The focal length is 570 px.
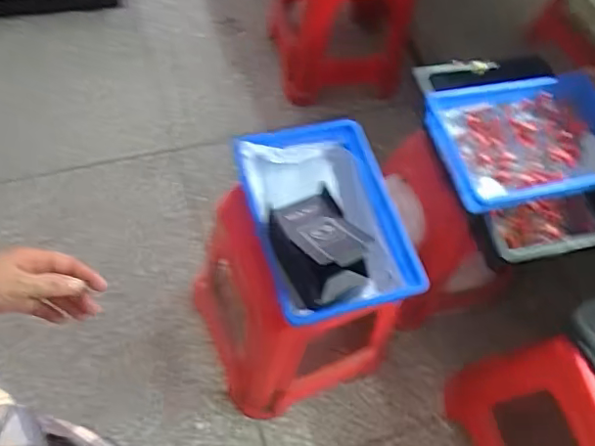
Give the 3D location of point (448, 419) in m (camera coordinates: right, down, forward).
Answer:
(0.344, 0.446, 1.280)

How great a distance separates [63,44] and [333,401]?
1342 mm

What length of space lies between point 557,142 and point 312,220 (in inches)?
20.24

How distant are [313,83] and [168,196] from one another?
0.563 metres

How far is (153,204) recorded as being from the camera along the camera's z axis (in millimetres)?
1513

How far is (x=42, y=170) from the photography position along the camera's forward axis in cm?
155.0

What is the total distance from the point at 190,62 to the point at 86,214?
0.615m

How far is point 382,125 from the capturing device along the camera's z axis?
1.690 metres

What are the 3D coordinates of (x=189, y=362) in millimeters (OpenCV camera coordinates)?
(-249, 322, 1328)

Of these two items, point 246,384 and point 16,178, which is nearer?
point 246,384

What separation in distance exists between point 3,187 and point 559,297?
4.665ft

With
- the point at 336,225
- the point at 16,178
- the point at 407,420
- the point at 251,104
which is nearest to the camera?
the point at 336,225

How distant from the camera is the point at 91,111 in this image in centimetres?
166.6

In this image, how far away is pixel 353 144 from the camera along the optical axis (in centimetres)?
108.4

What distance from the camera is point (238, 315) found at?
50.99 inches

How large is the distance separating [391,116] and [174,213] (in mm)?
681

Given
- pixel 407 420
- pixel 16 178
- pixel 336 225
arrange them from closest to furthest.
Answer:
pixel 336 225 → pixel 407 420 → pixel 16 178

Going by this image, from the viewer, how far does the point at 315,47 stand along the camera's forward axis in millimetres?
1640

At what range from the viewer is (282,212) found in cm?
93.9

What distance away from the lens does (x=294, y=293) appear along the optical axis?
0.905 meters

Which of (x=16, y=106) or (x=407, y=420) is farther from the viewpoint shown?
(x=16, y=106)

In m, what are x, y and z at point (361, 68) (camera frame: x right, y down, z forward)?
(0.181, -0.435, 1.600)

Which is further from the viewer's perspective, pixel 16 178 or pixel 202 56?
pixel 202 56
